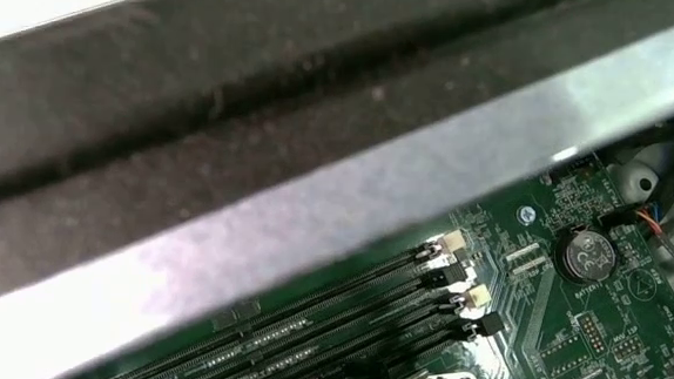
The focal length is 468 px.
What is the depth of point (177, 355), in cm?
16.1
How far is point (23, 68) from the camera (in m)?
0.025
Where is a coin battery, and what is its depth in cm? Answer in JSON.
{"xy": [585, 253], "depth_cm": 18.0}
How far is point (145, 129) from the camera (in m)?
0.026
